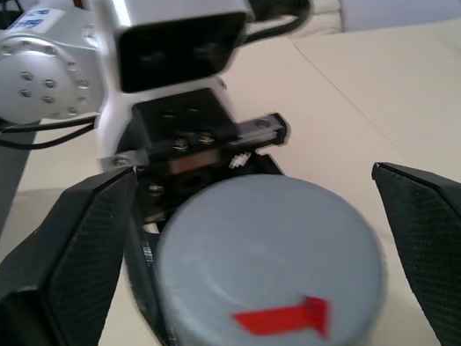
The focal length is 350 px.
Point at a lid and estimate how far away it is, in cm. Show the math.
Pixel: (270, 245)
Opposite edges: (155, 266), (384, 266)
Size in pixels = 384 - 155 = 229 px
True size ≈ 5.4 cm
Distance from the camera = focal length · true size / size in pixels = 350 · 5.4 / 229 = 8.3 cm
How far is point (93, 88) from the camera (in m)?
0.20
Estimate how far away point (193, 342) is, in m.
0.07
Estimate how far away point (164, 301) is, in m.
0.07
